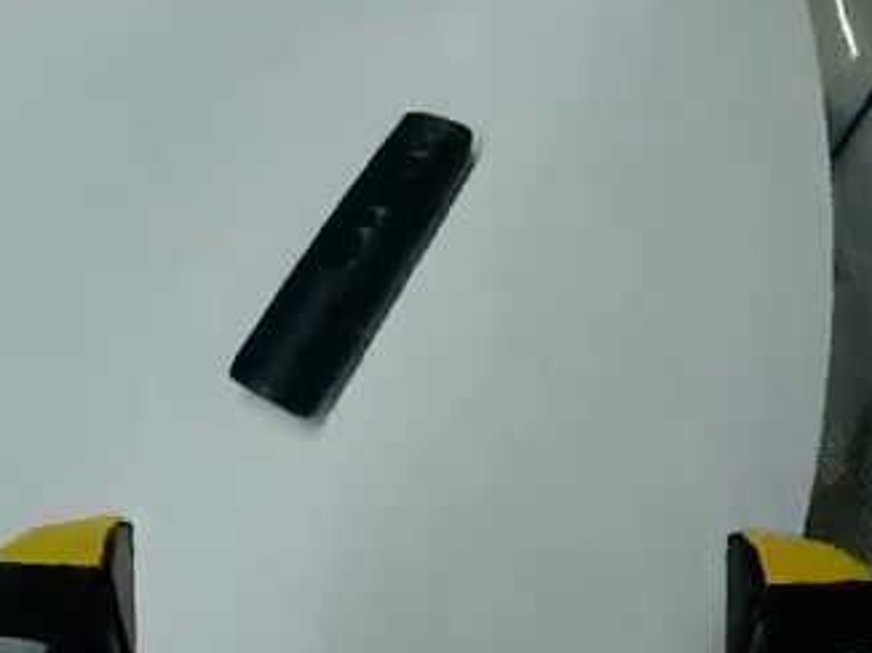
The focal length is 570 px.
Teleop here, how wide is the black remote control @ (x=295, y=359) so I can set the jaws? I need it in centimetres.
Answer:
4.2
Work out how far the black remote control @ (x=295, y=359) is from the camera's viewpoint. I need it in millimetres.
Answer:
206
